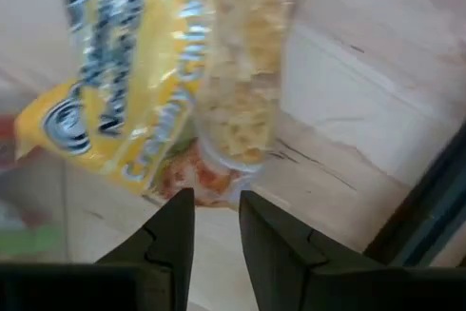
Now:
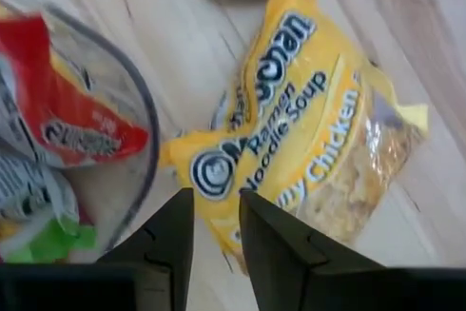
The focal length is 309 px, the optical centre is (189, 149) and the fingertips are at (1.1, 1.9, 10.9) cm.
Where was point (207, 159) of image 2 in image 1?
[58, 115]
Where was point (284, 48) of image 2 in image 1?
out of view
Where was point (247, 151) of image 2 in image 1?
[88, 87]
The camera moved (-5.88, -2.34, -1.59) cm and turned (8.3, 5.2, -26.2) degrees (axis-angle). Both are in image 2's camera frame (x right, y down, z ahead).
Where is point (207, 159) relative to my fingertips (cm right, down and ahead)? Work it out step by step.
Match in image 1: (58, 115)
Lens distortion: small
With the camera's turn undone = (58, 115) rotated by (-8.3, -5.2, 26.2) degrees = (47, 96)
Disparity in x = 47 − 207 = -160 px
Pixels from centre = 47 − 189 = -142 px
Depth = (focal length × move right − pixels from centre × move ahead) / disparity = (309 × (-5.88) − (-142) × (-1.59)) / (-160) = (-1816.92 − 225.78) / (-160) = -2042.7 / (-160) = 12.8 cm
Right of the camera = (x − centre x) × depth / focal length = (207 − 189) × 12.8 / 309 = 0.7 cm
Down from the camera = (y − centre y) × depth / focal length = (159 − 149) × 12.8 / 309 = 0.4 cm
From the fingertips = (right, down, depth) − fingertips = (0.7, 0.4, 12.8) − (1.1, 1.9, 10.9) = (-0.4, -1.5, 1.9) cm
Between the fingers? no
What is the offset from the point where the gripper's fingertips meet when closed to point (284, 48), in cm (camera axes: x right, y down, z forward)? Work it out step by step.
Match in image 1: out of view, so can't triangulate
Depth ≈ 13.6 cm
Right of the camera = (x − centre x) × depth / focal length = (284 − 189) × 13.6 / 309 = 4.2 cm
Down from the camera = (y − centre y) × depth / focal length = (48 − 149) × 13.6 / 309 = -4.4 cm
From the fingertips = (right, down, depth) − fingertips = (4.2, -4.4, 13.6) − (1.1, 1.9, 10.9) = (3.1, -6.3, 2.7) cm
Between the fingers? no
